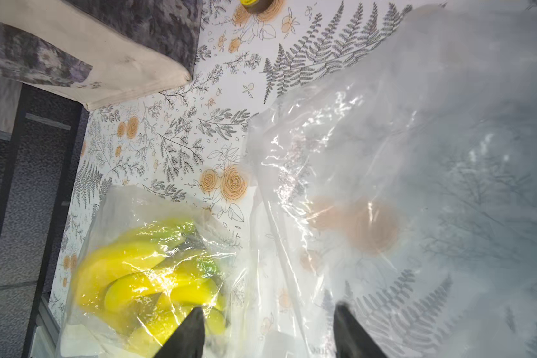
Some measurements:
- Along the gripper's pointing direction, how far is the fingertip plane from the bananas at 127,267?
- 9.0 cm
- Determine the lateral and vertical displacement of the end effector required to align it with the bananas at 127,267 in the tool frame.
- 13.2 cm left, 6.1 cm down
